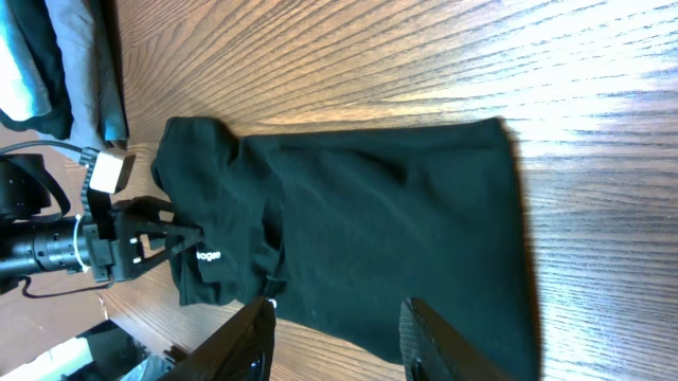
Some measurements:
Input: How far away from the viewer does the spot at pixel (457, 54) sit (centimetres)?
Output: About 20.2 centimetres.
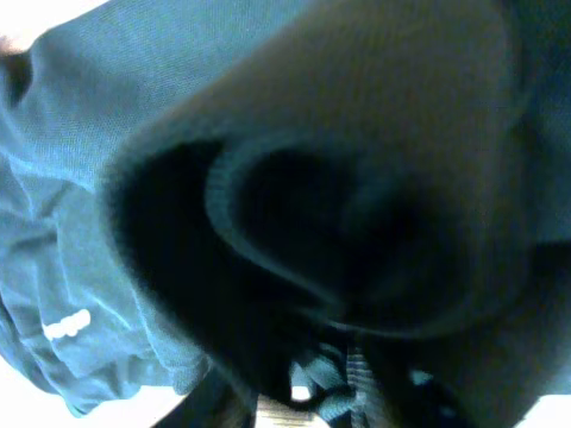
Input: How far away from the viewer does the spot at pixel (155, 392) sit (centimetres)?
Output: About 27.9 centimetres.
